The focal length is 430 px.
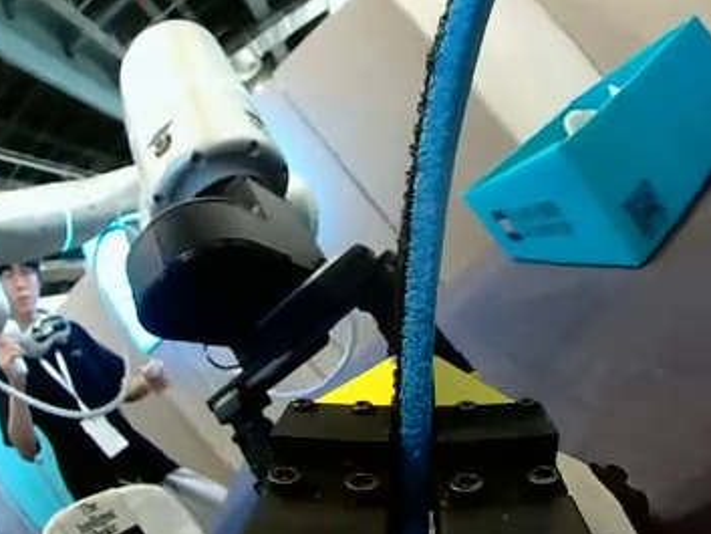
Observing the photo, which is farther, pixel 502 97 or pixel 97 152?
pixel 97 152

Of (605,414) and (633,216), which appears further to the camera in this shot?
(633,216)

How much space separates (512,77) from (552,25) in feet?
1.70

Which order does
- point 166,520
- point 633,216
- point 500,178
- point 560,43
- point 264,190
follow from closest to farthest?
point 166,520 → point 264,190 → point 633,216 → point 500,178 → point 560,43

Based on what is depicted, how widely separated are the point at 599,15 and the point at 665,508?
2184 millimetres

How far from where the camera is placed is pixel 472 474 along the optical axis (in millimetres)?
71

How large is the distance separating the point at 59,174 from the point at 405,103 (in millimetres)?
5995

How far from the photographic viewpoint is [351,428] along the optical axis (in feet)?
0.27

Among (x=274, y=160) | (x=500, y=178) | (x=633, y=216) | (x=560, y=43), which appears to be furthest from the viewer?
(x=560, y=43)

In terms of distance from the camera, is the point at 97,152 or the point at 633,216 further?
the point at 97,152

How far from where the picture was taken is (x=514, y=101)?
5.170ft

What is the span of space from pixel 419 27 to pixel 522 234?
1378 millimetres

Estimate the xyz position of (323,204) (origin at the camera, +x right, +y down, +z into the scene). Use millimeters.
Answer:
(-156, -295, 2014)

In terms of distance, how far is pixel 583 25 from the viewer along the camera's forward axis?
1629 millimetres

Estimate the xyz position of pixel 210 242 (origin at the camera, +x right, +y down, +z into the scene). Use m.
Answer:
(-0.055, -0.008, 0.154)

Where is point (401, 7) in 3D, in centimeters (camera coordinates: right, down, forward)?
(17.0, -109.3, 154.7)

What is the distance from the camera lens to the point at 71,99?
4.41 metres

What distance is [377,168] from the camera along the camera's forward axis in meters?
1.89

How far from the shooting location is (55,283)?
192.54 inches

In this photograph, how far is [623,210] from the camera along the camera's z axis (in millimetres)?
323

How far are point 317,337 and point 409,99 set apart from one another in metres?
1.69

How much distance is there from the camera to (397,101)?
68.17 inches

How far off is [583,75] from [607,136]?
1.82 meters
